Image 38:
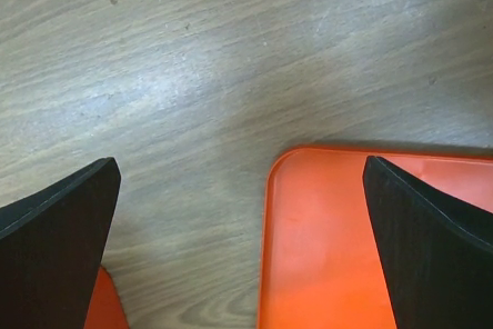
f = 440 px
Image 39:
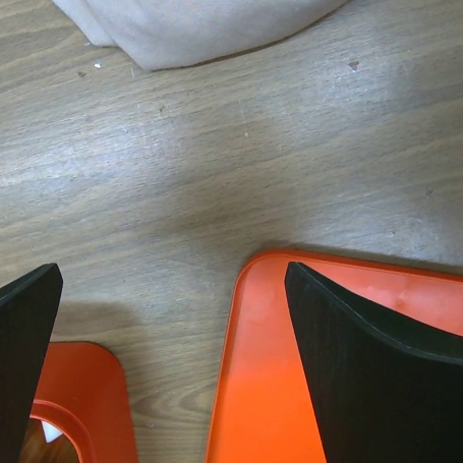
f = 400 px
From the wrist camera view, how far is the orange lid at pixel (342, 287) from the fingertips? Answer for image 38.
roughly 0.135 meters
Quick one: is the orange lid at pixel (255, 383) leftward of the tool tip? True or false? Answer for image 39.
false
